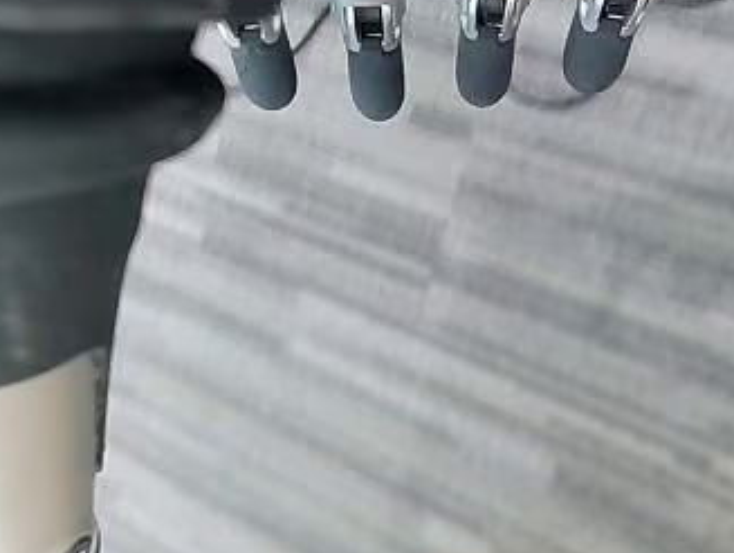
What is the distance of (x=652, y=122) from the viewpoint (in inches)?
24.01

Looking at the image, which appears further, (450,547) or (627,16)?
(450,547)

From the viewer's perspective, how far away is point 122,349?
896 millimetres

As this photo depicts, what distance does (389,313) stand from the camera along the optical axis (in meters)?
0.734

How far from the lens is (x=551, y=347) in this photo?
67.2 cm

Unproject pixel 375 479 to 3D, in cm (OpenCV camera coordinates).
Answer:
(0.9, 21.9, 77.2)

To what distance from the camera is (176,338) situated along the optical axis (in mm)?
857

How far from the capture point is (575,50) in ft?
0.575

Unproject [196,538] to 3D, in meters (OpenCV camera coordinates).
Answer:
(-0.214, 0.327, 0.893)

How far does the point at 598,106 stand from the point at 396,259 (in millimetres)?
239

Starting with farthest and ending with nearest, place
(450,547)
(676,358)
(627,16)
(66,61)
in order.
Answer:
(450,547), (676,358), (627,16), (66,61)

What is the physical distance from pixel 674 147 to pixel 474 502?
0.389 meters

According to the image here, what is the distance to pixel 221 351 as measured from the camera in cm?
83.3

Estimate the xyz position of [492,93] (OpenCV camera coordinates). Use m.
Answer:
(0.036, -0.053, 0.202)

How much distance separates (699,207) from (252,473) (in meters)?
0.558

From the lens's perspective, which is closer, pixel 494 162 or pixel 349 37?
pixel 349 37

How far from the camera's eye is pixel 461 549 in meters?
0.740

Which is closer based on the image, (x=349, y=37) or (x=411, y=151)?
(x=349, y=37)

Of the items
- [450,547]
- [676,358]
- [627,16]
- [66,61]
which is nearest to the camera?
[66,61]

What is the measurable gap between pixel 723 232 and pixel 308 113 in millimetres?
409

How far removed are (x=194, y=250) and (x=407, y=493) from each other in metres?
0.365

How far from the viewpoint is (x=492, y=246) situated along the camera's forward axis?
679mm

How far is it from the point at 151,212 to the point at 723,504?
667 mm
